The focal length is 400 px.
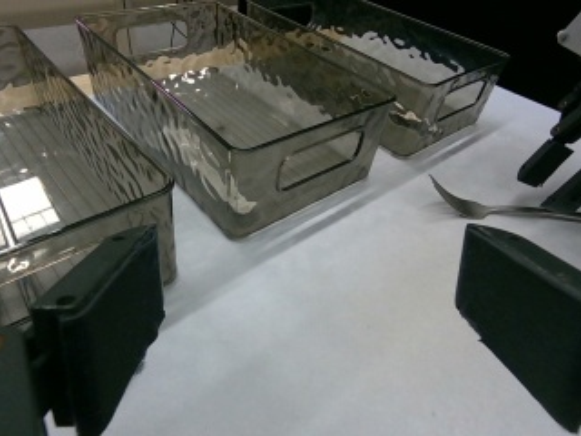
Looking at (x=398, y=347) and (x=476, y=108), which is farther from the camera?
(x=476, y=108)

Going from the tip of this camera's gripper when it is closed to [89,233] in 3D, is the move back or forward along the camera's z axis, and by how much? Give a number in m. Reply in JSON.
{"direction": "forward", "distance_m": 0.063}

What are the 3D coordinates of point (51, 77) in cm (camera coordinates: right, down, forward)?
(-18.1, -10.6, 29.1)

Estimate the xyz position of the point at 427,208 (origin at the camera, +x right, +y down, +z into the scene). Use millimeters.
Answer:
(115, -8, 334)

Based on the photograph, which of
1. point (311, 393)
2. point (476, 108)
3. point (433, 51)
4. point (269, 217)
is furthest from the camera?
point (433, 51)

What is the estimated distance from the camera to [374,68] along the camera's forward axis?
0.36 m

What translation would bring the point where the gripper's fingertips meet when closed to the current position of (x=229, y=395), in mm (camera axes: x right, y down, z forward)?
(-38, 83, 86)

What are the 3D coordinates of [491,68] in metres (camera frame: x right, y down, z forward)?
(0.201, -0.150, 0.399)

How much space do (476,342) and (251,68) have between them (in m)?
0.34

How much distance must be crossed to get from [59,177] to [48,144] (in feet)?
0.16

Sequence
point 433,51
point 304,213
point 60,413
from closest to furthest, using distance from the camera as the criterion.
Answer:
point 60,413, point 304,213, point 433,51

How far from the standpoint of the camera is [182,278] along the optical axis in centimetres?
24.9

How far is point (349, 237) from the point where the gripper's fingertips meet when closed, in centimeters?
18.7

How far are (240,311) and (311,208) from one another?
11.1cm

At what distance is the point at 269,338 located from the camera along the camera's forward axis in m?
0.23

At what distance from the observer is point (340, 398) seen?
8.13 inches

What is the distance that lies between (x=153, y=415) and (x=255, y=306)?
0.266 ft

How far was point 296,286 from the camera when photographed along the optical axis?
25.7cm

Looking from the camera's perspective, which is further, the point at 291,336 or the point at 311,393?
the point at 291,336

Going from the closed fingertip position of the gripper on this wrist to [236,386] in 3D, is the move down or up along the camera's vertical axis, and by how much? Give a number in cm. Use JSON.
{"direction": "down", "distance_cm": 8.0}

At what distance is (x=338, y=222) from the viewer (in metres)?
0.31

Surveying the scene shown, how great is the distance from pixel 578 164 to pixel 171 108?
0.41 metres

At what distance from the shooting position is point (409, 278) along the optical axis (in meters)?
0.27

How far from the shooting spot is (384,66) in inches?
14.01

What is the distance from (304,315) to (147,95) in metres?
0.20

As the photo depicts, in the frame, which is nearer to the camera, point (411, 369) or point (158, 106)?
point (411, 369)

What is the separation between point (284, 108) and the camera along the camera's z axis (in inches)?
16.22
